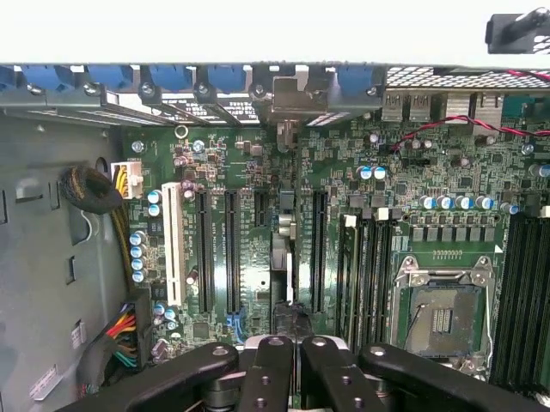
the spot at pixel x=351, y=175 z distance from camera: 23.5 centimetres.
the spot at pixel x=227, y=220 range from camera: 23.8 centimetres.
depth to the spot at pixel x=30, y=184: 15.3 centimetres.
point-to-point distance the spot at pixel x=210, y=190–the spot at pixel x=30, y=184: 10.7 centimetres.
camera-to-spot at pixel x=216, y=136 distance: 23.0 centimetres.
